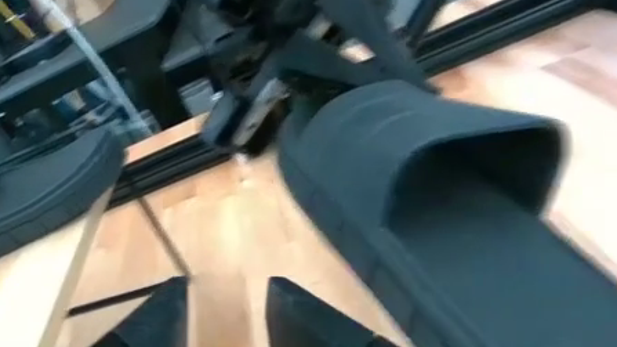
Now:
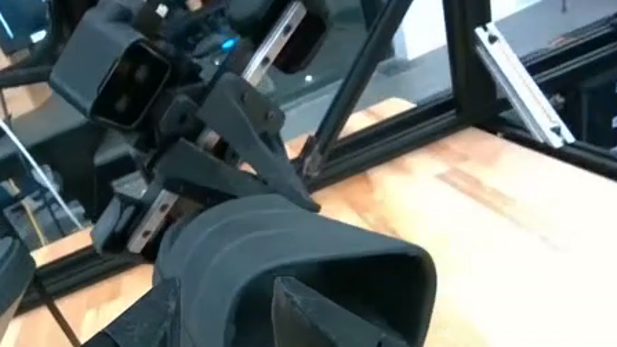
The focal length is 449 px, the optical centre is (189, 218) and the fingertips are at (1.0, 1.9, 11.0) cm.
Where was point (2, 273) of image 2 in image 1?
[100, 156]
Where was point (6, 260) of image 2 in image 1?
[103, 145]
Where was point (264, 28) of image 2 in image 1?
out of view
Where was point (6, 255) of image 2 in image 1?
[102, 140]
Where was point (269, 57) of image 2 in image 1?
out of view
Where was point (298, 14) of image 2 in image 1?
out of view
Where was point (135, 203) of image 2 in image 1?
[240, 98]
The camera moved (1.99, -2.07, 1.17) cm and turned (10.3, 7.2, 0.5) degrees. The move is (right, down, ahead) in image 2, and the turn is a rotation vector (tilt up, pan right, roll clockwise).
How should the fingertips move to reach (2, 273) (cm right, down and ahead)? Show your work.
Same point in image 1: (100, 156)
Lens distortion: small
With the camera's turn undone = (100, 156) rotated by (-10.3, -7.2, -0.5) degrees = (40, 238)
Shift in x = 40 - 2 = 38 px
Pixels from centre = 40 - 189 = -149 px
Depth = (focal length × move right - pixels from centre × move ahead) / shift = (449 × 1.99 - (-149) × 1.17) / 38 = (893.51 - (-174.33)) / 38 = 1067.84 / 38 = 28.1 cm
Right of the camera = (x - centre x) × depth / focal length = (2 - 189) × 28.1 / 449 = -11.7 cm
Down from the camera = (y - centre y) × depth / focal length = (273 - 218) × 28.1 / 449 = 3.4 cm
Offset = (right, down, depth) - fingertips = (-11.7, 3.4, 28.1) - (1.0, 1.9, 11.0) = (-12.7, 1.5, 17.1) cm
Between the fingers? no
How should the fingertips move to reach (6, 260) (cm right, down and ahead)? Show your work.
Same point in image 1: (103, 145)
Lens distortion: small
With the camera's turn undone = (103, 145) rotated by (-10.3, -7.2, -0.5) degrees = (44, 226)
Shift in x = 44 - 6 = 38 px
Pixels from centre = 44 - 189 = -145 px
Depth = (focal length × move right - pixels from centre × move ahead) / shift = (449 × 1.99 - (-145) × 1.17) / 38 = (893.51 - (-169.65)) / 38 = 1063.16 / 38 = 28.0 cm
Right of the camera = (x - centre x) × depth / focal length = (6 - 189) × 28.0 / 449 = -11.4 cm
Down from the camera = (y - centre y) × depth / focal length = (260 - 218) × 28.0 / 449 = 2.6 cm
Offset = (right, down, depth) - fingertips = (-11.4, 2.6, 28.0) - (1.0, 1.9, 11.0) = (-12.4, 0.7, 17.0) cm
Between the fingers? no
